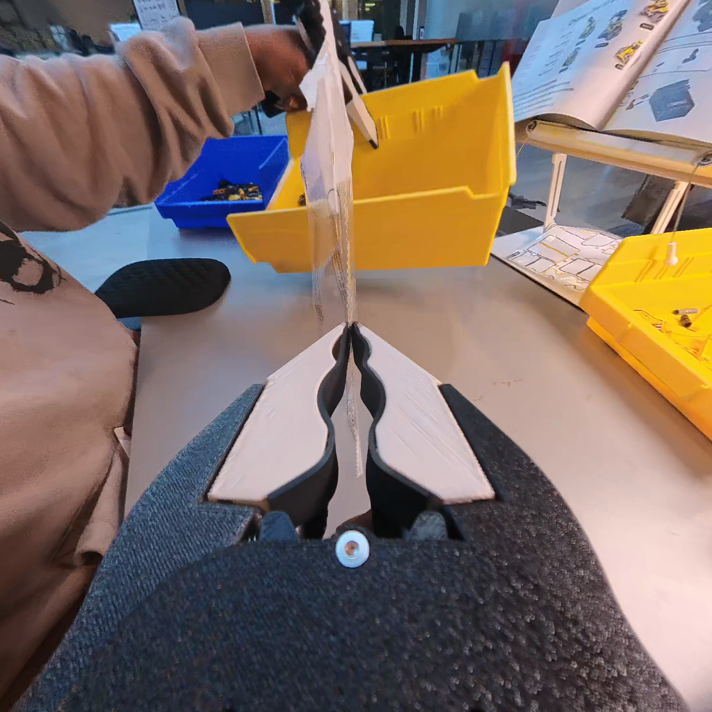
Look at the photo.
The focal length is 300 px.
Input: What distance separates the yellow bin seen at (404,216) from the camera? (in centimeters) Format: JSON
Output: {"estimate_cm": 28.0}
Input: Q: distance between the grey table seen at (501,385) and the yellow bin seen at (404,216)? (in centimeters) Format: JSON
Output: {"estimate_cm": 19.2}
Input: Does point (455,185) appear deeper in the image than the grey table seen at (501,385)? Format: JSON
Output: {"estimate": true}
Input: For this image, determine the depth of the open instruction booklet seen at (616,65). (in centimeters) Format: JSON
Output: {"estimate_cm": 30.3}
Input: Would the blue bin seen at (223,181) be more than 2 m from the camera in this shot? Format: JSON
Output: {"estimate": false}
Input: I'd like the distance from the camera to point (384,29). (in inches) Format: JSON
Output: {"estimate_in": 193.4}
